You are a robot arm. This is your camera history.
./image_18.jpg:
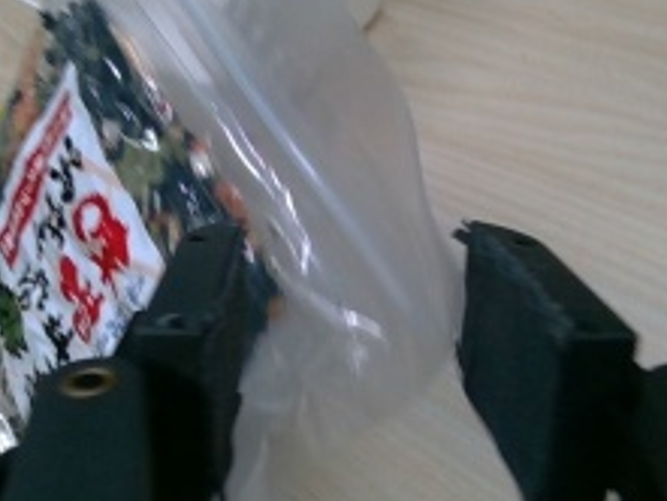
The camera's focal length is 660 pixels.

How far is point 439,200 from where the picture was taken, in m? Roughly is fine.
It's 0.30 m away.
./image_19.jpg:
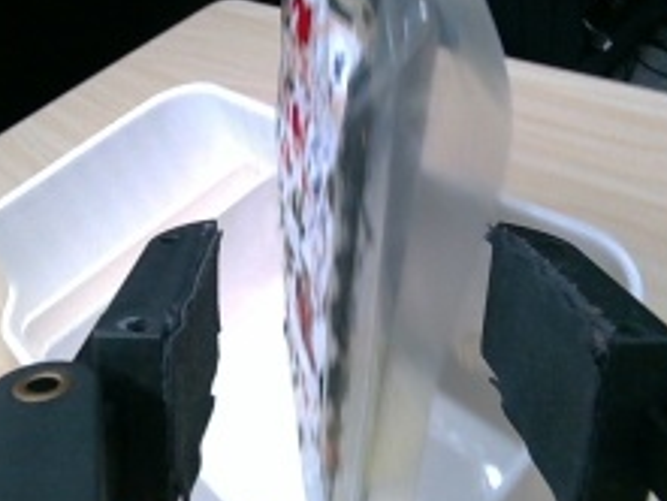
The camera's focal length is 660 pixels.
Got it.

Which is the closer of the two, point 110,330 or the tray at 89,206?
Point 110,330.
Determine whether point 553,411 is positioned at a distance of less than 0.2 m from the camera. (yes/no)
yes
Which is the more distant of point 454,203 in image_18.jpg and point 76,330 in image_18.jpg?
That's point 454,203 in image_18.jpg.
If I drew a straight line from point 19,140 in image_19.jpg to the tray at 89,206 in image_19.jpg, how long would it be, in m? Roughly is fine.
Looks like 0.27 m.
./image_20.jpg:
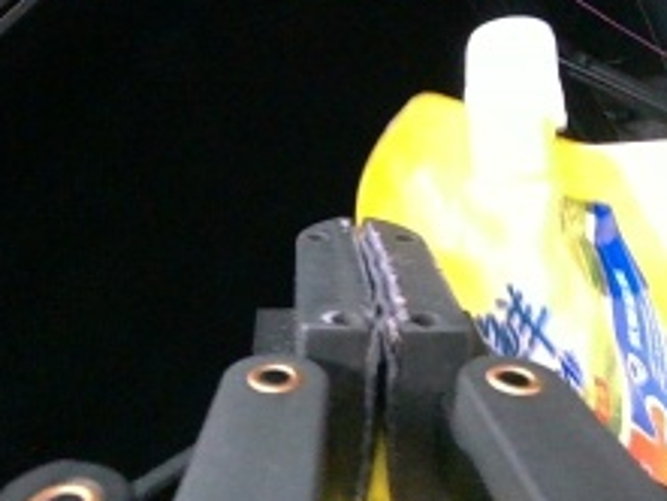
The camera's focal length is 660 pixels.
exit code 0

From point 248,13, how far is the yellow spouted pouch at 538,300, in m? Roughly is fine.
I get 1.00 m.
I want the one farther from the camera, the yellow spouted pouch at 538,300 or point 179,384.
Looks like point 179,384.
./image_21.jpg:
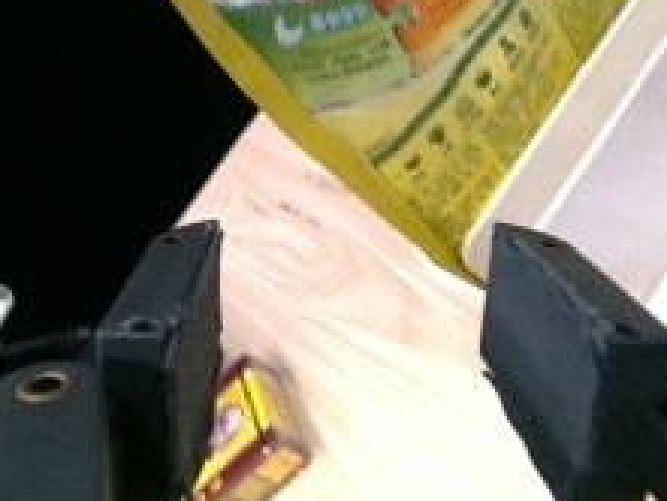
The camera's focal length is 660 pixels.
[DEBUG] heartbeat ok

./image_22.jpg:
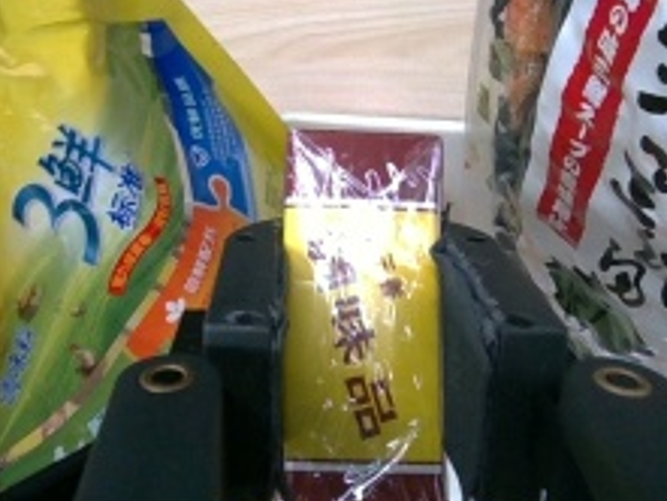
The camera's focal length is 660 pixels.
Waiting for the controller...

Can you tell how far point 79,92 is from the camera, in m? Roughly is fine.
Depth: 0.15 m.
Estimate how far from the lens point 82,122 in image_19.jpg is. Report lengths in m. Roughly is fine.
Maybe 0.51 m.
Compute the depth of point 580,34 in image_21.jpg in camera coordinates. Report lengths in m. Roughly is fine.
0.22 m, roughly.
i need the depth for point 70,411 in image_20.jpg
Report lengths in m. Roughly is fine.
0.92 m.
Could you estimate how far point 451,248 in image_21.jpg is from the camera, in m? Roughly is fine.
Roughly 0.21 m.
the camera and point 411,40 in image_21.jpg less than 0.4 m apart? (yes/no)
yes
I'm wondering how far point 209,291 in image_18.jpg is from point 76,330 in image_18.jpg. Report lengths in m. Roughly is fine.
Straight line: 0.14 m.
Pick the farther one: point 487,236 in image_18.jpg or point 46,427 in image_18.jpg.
Point 487,236 in image_18.jpg.
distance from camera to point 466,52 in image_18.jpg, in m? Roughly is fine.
That's 0.35 m.
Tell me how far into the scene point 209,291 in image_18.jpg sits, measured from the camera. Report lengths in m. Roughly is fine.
It's 0.08 m away.
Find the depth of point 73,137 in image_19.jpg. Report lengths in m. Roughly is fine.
Roughly 0.50 m.
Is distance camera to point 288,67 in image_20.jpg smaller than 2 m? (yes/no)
yes
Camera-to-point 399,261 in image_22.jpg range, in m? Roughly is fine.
It's roughly 0.10 m from the lens.
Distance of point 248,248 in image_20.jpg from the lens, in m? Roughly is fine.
1.06 m or so.
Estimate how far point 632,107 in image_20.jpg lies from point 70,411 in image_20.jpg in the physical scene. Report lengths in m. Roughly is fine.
roughly 1.22 m
